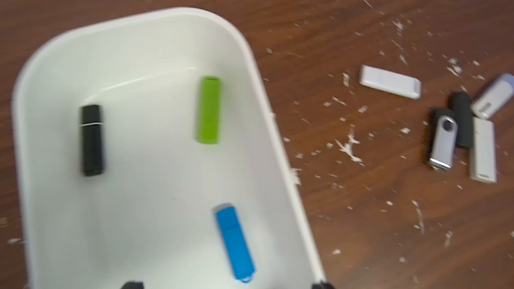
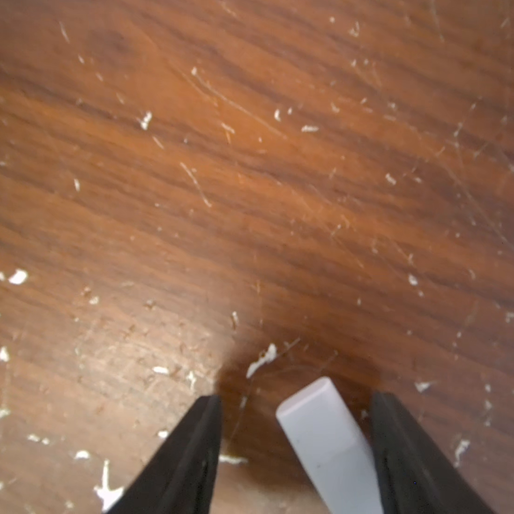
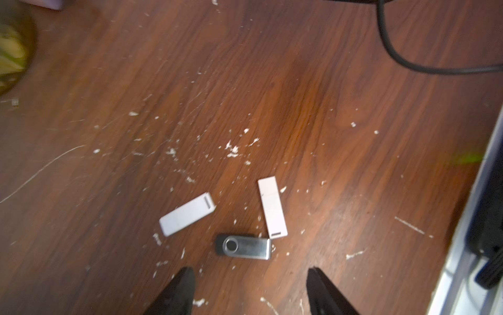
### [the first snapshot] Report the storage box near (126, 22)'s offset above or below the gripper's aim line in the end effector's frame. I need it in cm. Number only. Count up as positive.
4.2

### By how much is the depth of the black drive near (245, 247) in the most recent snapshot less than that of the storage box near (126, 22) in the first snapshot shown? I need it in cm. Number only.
5.4

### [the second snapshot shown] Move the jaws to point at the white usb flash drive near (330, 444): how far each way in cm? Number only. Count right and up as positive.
[1.1, -0.6]

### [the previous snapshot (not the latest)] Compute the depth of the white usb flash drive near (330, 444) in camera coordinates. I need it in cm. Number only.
9.4

